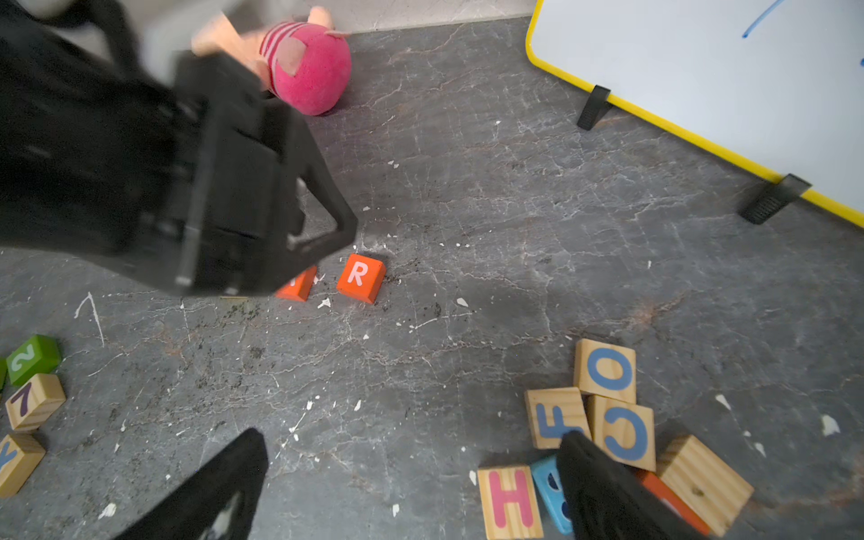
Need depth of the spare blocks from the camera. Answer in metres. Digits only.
0.18
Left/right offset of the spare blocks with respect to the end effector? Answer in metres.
right by 0.11
